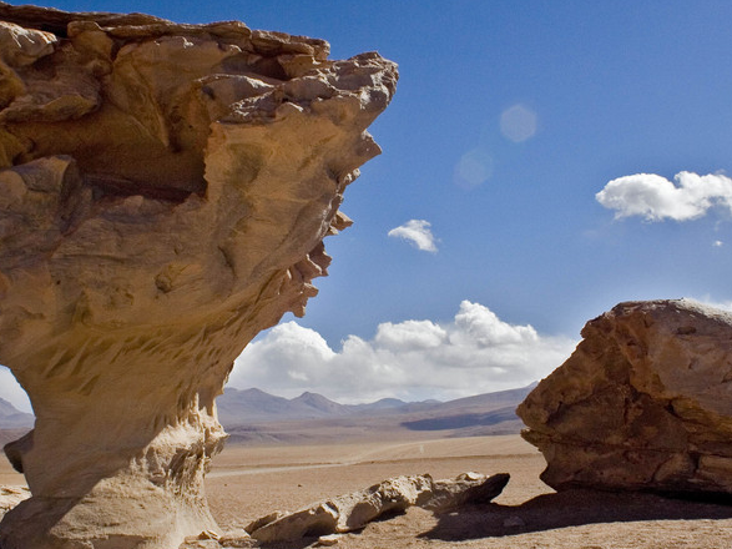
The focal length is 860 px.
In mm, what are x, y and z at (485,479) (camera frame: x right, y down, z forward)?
(1677, 2880, 12173)

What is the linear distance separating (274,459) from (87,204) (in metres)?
44.4

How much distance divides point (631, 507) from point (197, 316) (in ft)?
18.5

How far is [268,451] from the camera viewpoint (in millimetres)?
73520

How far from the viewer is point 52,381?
9.53m

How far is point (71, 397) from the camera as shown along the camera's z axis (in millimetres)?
9652

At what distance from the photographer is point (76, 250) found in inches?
345

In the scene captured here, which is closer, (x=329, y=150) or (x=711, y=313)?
(x=329, y=150)

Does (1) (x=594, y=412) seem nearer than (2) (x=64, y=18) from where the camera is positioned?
No

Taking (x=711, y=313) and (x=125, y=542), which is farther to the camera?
(x=711, y=313)

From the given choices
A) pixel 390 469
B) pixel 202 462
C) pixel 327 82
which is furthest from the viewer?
pixel 390 469

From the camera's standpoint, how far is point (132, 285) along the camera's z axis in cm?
884

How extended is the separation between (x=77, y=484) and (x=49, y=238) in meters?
2.66

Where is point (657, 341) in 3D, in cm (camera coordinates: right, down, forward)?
(371, 85, 1105)

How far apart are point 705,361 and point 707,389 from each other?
1.17 ft

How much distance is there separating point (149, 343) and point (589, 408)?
616cm

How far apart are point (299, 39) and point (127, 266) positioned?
10.5ft

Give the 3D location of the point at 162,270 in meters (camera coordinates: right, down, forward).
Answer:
(-2.10, -0.05, 8.90)

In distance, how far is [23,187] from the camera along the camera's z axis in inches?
351

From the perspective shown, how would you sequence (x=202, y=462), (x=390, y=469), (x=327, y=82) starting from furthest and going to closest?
(x=390, y=469) → (x=202, y=462) → (x=327, y=82)

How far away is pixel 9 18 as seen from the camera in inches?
371

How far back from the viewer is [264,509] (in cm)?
1539

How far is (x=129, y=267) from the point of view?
881 cm
